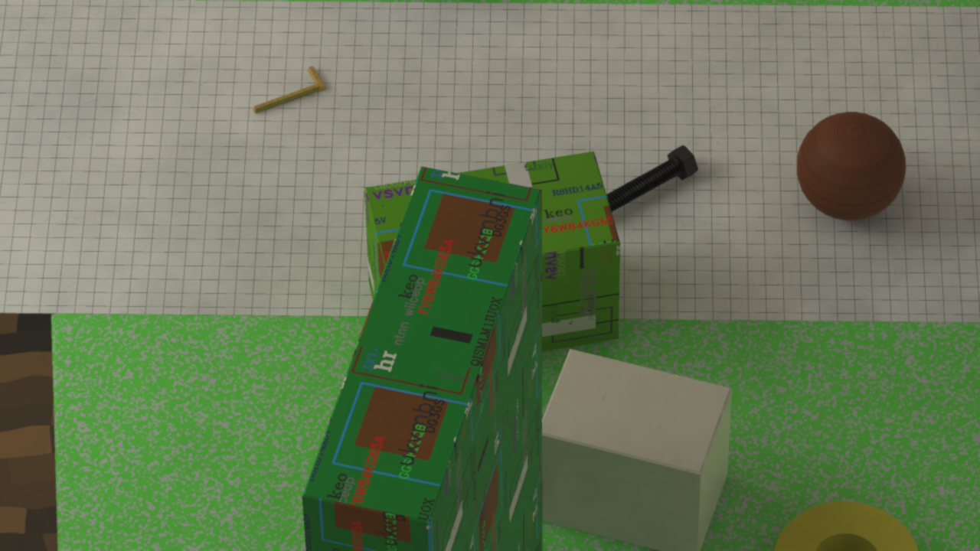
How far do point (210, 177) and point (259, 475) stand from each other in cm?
19.8

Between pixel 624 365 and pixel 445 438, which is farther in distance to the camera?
pixel 624 365

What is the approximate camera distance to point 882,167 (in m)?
2.244

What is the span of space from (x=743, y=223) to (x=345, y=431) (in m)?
0.492

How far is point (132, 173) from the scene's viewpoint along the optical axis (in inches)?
90.85

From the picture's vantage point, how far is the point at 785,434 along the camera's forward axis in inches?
86.41

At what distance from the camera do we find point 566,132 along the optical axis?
2.323m

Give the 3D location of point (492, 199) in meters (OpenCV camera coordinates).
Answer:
(0.001, -0.033, 1.919)

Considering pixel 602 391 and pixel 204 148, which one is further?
pixel 204 148

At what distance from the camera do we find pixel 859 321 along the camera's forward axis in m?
2.240

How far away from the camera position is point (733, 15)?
7.790 ft

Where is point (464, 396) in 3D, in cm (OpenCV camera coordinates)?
(-1.1, 5.1, 185.0)

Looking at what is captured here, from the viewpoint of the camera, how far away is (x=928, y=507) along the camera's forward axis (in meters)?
2.165

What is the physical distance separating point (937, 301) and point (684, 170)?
0.498 ft

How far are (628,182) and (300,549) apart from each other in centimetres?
28.0

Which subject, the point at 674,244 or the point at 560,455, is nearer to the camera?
the point at 560,455

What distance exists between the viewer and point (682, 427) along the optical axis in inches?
82.98
